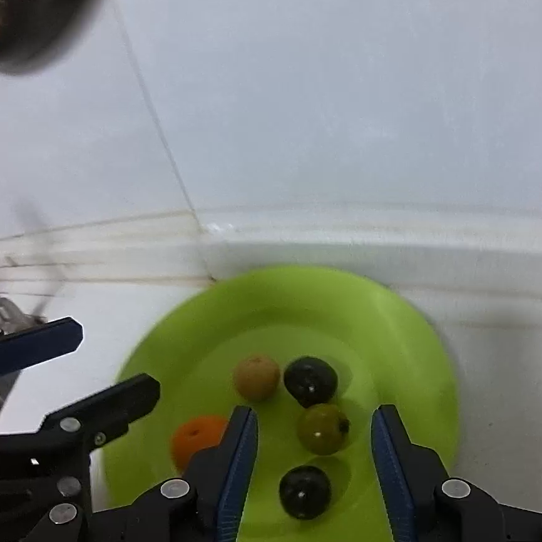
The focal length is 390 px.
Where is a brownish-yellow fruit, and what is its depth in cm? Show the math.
Location: (258, 374)
Edge pixels: (256, 355), (256, 401)
Apparent size = 401 - 355 = 46 px
Physical size: about 2.8 cm
Depth = focal length * physical size / apparent size = 390 * 2.8 / 46 = 23.7 cm
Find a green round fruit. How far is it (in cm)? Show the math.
Location: (324, 428)
Edge pixels: (305, 411), (341, 447)
Apparent size = sqrt((341 - 305)^2 + (447 - 411)^2) = 51 px
Physical size: about 2.7 cm
Depth = focal length * physical size / apparent size = 390 * 2.7 / 51 = 20.6 cm
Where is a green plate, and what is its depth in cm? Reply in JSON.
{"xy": [285, 312], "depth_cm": 26.9}
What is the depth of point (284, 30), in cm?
16.7
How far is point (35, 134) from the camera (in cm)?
24.2
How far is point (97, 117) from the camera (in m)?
0.226
